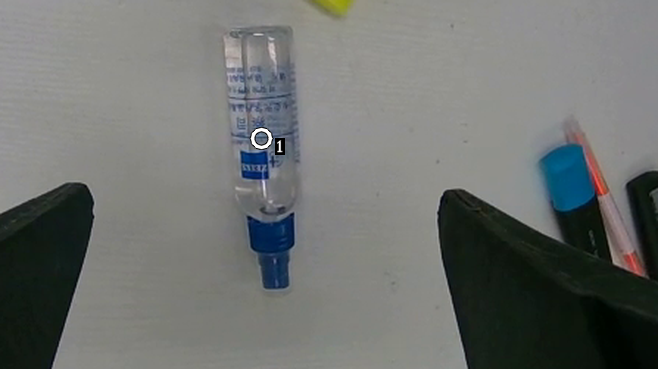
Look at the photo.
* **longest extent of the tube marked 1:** 12.8 centimetres
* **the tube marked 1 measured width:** 3.1 centimetres
